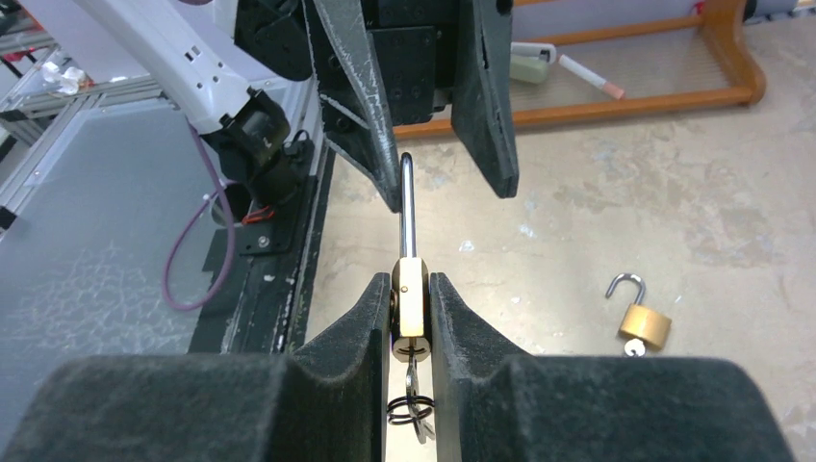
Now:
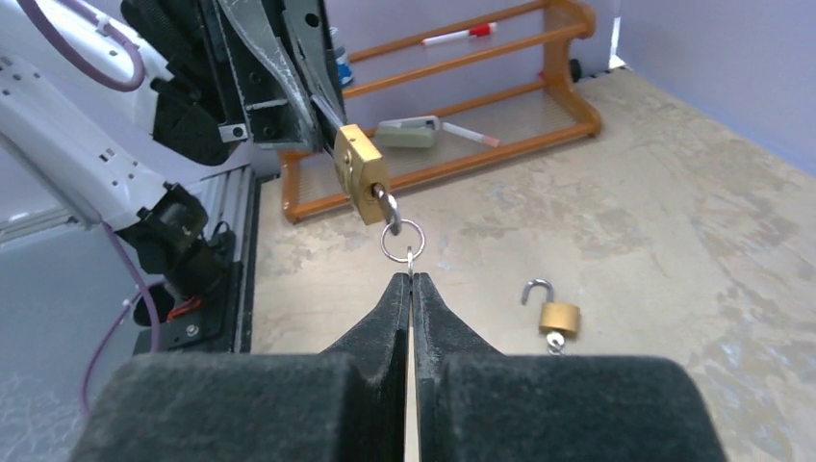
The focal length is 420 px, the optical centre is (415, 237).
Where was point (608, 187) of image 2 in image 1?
[746, 178]
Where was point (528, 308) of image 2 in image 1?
[612, 304]
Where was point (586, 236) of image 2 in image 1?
[701, 234]
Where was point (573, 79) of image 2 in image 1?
[743, 20]
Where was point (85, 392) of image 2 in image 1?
[166, 277]
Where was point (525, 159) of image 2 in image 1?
[650, 119]
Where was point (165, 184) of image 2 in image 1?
[248, 90]
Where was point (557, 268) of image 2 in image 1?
[656, 265]
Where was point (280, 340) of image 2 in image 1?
[345, 271]
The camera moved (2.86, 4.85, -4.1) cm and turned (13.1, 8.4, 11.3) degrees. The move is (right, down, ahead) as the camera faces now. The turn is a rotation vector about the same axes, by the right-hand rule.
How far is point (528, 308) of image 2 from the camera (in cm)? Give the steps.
Match in image 1: (612, 304)
Lens distortion: small
With the camera's turn undone = (612, 304) rotated by (-13.1, -8.4, -11.3) degrees = (568, 365)
Shift in y = 365 - 308 = 57 px
Pixels from centre = 365 - 237 = 128 px
Depth = (focal length · move down - pixels from centre · move ahead) / shift = (420 · 4.85 - 128 · (-4.1)) / 57 = (2037 - (-524.8)) / 57 = 2561.8 / 57 = 44.9 cm
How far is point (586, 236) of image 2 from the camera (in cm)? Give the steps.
Match in image 1: (701, 234)
Lens distortion: small
With the camera's turn undone = (701, 234) rotated by (-13.1, -8.4, -11.3) degrees = (624, 280)
Shift in y = 280 - 236 = 44 px
Pixels from centre = 280 - 237 = 43 px
Depth = (focal length · move down - pixels from centre · move ahead) / shift = (420 · 4.85 - 43 · (-4.1)) / 44 = (2037 - (-176.3)) / 44 = 2213.3 / 44 = 50.3 cm
